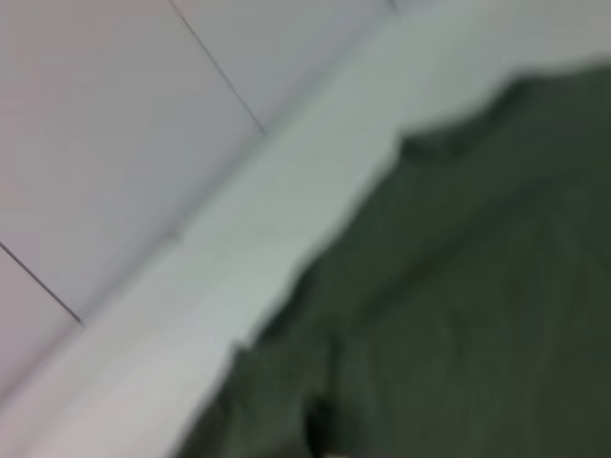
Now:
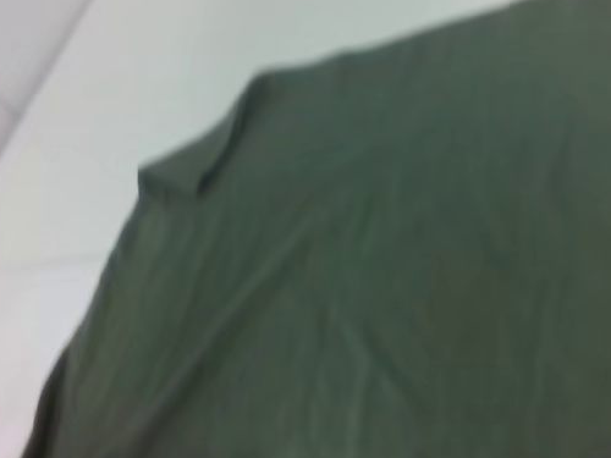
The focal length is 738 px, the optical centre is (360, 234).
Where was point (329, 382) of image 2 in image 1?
[501, 326]
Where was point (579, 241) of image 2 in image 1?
out of view
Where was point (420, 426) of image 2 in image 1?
[580, 362]
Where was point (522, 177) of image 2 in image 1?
out of view
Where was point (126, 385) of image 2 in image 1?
[323, 317]
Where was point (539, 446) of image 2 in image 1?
out of view
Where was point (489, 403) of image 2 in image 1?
out of view
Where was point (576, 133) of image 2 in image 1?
out of view
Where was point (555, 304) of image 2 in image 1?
out of view
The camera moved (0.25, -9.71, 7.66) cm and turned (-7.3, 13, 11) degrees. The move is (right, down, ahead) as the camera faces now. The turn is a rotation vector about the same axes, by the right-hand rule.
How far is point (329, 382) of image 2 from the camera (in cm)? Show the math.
Match in image 1: (501, 326)
Lens distortion: small
With the camera's turn undone = (501, 326) rotated by (7.3, -13, -11) degrees = (338, 219)
Parallax in y = 219 - 382 = -163 px
Pixels from centre = 219 - 234 = -15 px
Depth = (focal length * move down - pixels from centre * move ahead) / parallax = (738 * (-9.71) - (-15) * 7.66) / (-163) = (-7165.98 - (-114.9)) / (-163) = -7051.08 / (-163) = 43.3 cm
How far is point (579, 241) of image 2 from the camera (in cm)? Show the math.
Match in image 1: out of view, so can't triangulate
Depth ≈ 39.4 cm
